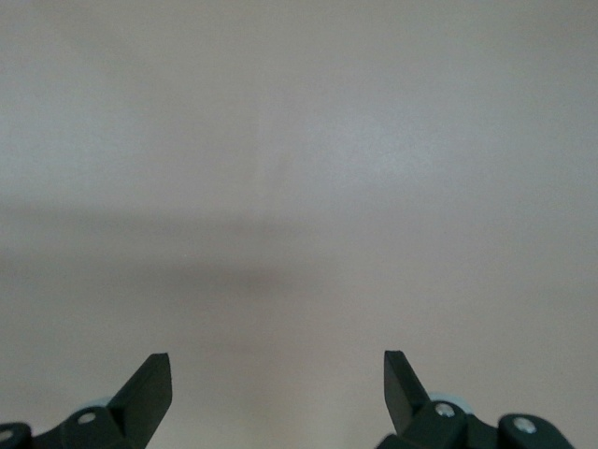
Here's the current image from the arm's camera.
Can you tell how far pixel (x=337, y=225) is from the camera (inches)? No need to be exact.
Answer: I'd estimate 24 in.
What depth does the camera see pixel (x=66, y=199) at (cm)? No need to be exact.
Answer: 62 cm from the camera.
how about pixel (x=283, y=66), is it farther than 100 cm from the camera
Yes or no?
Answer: No
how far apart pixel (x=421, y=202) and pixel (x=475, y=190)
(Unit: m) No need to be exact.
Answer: Roughly 0.09 m in a straight line.
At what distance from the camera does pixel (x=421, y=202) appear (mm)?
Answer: Approximately 593 mm.
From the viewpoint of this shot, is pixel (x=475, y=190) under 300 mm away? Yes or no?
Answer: No
